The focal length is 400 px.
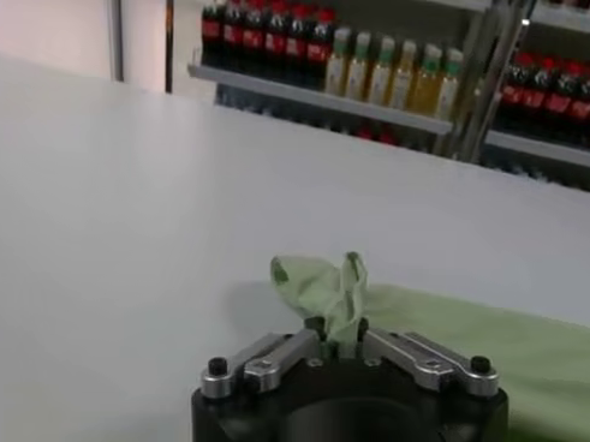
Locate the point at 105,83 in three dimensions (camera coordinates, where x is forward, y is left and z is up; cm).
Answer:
(65.4, 30.6, 22.2)

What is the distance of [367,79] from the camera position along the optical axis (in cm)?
125.6

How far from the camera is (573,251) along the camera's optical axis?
1.311 ft

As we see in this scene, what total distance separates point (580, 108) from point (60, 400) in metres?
1.426

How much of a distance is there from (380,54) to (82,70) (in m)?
1.653

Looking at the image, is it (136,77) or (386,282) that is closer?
(386,282)

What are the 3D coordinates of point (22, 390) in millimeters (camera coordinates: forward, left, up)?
(186, 126, -79)

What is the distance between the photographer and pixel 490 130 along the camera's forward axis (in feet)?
3.942

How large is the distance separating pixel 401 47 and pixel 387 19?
0.280 metres

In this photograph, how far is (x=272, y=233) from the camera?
0.339m

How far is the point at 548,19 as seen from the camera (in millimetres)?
1079

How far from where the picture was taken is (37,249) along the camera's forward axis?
0.276 meters

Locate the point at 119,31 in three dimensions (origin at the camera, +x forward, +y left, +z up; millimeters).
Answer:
(1957, 847, 915)

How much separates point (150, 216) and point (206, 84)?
5.313ft

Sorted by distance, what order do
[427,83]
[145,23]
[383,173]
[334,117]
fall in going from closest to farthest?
[383,173] → [427,83] → [334,117] → [145,23]

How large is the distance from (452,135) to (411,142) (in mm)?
260

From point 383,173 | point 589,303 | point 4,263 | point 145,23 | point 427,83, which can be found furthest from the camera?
point 145,23

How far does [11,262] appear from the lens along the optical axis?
0.853 feet

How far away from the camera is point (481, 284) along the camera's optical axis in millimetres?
320

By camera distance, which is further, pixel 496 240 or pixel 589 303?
pixel 496 240

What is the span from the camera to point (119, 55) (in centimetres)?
201.2

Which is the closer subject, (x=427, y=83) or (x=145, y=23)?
(x=427, y=83)

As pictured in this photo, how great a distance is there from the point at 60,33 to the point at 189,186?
2.182 metres
